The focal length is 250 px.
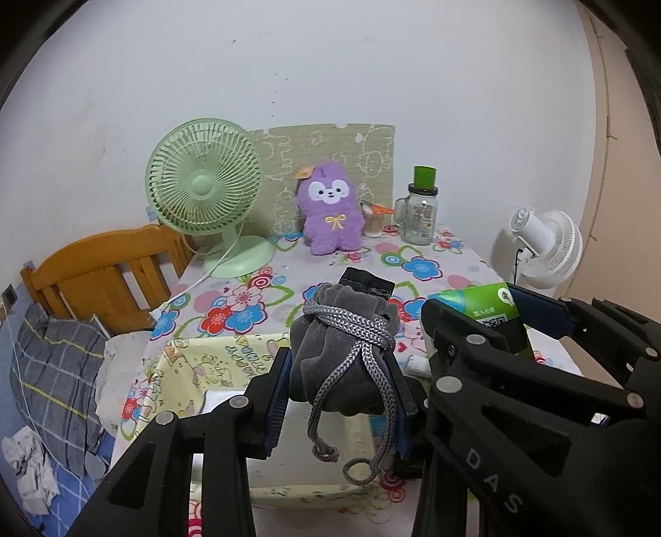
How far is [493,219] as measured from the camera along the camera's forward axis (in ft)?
2.442

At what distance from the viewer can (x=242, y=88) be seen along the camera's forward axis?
42.8 cm

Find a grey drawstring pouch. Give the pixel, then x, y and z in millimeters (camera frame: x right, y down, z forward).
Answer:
[340, 355], at (3, 26, 94)

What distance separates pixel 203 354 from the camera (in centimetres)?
24.1

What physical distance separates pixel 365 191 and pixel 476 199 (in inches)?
15.03

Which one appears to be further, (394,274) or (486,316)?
(394,274)

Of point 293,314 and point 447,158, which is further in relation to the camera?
point 447,158

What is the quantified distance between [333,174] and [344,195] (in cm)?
6.5

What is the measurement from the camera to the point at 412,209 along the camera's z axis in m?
0.551

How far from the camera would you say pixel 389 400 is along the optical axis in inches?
3.23

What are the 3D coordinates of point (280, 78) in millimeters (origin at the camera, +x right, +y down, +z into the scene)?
(-123, -489, 432)

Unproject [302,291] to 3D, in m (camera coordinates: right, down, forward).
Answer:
(-0.056, 0.005, 0.460)

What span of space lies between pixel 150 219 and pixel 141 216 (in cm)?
3.2

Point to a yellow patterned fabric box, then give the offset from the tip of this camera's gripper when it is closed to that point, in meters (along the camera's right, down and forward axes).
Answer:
(193, 363), offset (-0.157, 0.050, 0.117)

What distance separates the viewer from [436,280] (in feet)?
1.551

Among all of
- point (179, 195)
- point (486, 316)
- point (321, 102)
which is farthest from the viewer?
point (321, 102)

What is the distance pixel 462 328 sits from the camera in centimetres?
9.4

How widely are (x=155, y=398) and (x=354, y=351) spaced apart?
0.689 ft

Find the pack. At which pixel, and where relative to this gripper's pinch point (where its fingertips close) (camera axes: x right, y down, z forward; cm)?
(487, 310), offset (8.1, -2.4, -1.6)

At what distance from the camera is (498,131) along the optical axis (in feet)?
1.831
